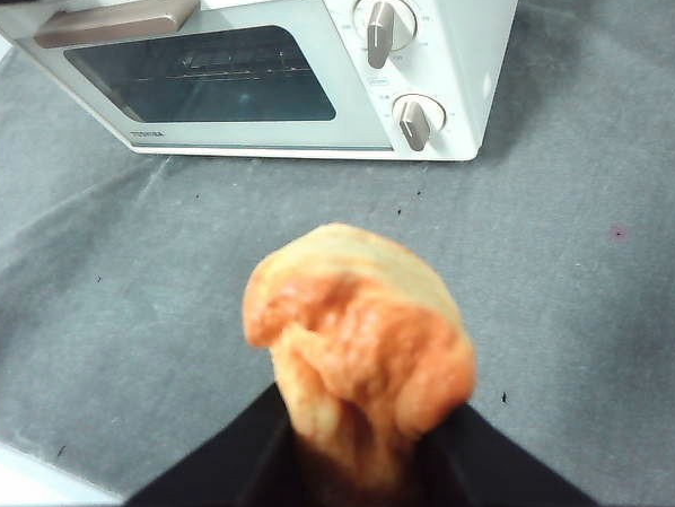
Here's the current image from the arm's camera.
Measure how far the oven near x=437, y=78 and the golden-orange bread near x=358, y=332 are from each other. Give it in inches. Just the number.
10.4
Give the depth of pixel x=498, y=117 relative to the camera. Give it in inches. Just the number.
16.1
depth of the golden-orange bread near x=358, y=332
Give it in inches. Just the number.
3.1
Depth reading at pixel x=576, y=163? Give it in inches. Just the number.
14.4
